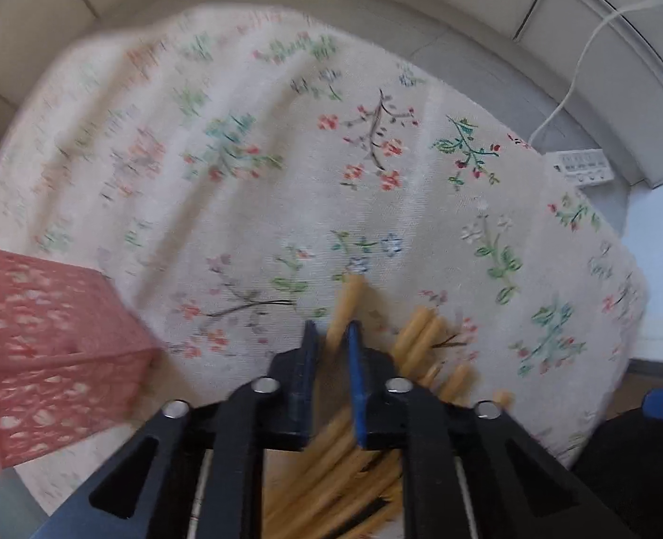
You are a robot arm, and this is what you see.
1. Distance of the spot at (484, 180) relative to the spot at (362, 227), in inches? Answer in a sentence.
That's roughly 2.8 inches.
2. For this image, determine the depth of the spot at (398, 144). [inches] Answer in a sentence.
That's 5.3 inches.
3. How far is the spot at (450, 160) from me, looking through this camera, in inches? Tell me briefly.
5.2 inches.
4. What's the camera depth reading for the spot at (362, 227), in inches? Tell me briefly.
Estimated at 5.2 inches.
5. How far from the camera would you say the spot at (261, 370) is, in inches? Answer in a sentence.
I'd estimate 5.0 inches.
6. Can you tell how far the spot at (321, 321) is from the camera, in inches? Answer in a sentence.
That's 5.1 inches.
